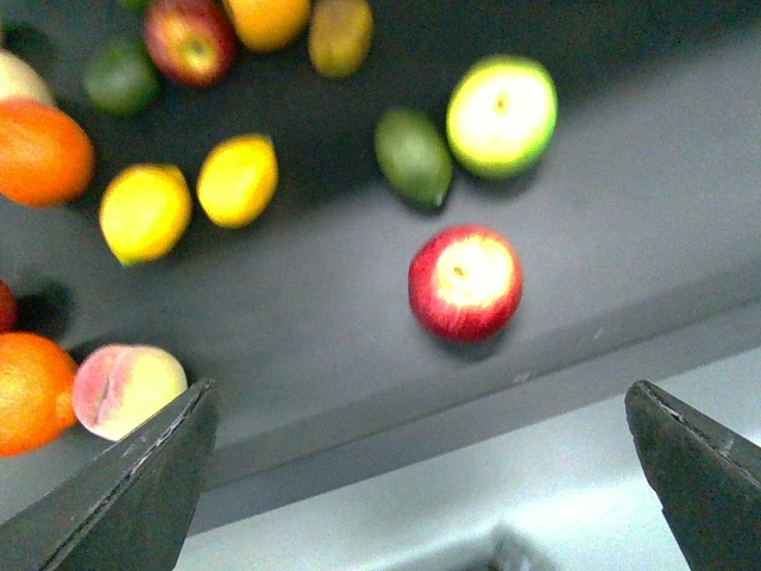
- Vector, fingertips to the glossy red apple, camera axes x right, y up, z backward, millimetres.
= 48, 28, -215
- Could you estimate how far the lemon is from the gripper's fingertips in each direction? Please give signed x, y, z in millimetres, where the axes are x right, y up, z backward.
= -128, 115, -294
